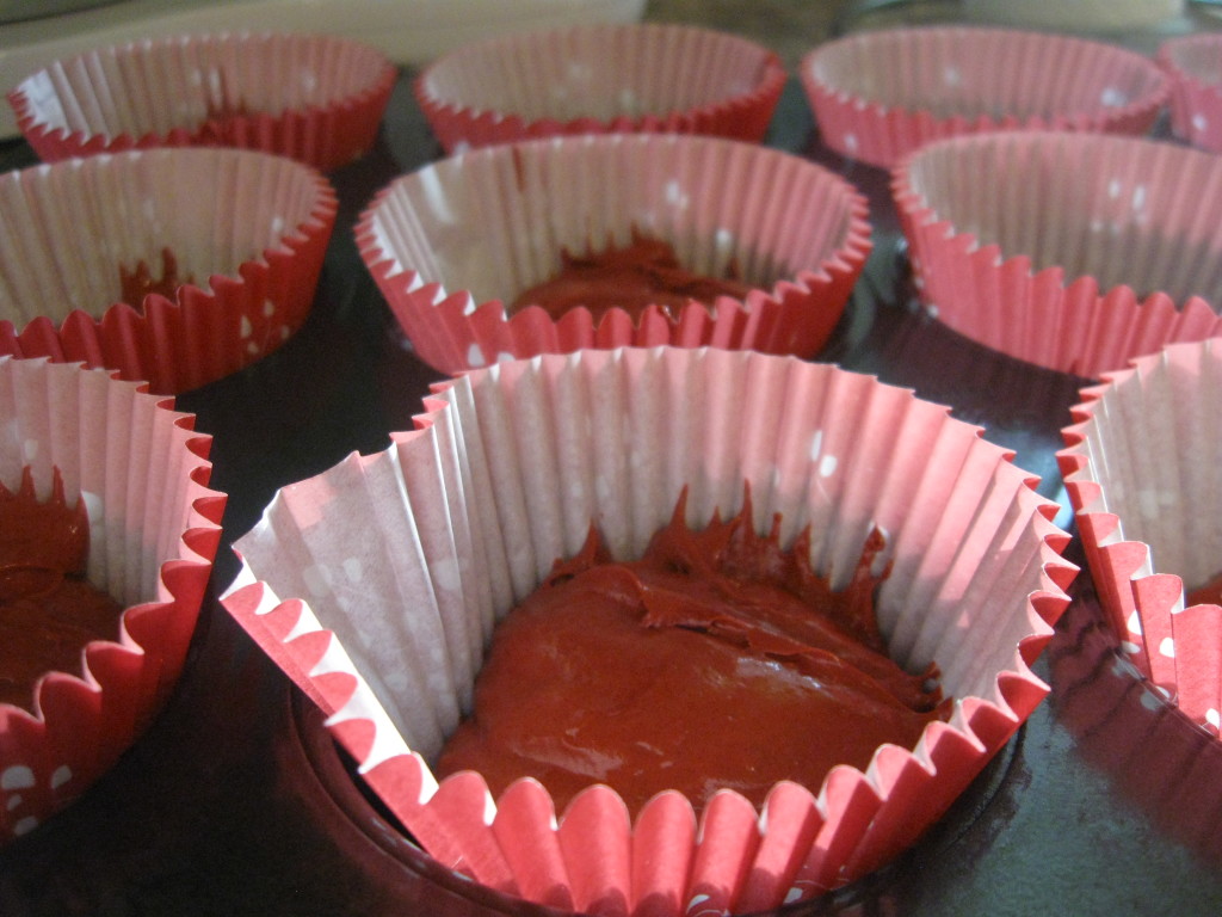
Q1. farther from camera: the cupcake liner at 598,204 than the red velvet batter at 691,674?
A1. yes

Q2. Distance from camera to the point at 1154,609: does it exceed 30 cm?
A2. no

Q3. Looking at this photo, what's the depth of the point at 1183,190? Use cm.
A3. I'd say 22.3 cm.

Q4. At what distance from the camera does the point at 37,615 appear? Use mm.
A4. I'd say 156 mm.

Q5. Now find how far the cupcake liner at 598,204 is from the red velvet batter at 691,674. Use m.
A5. roughly 0.094 m

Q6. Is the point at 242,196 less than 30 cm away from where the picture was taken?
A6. yes

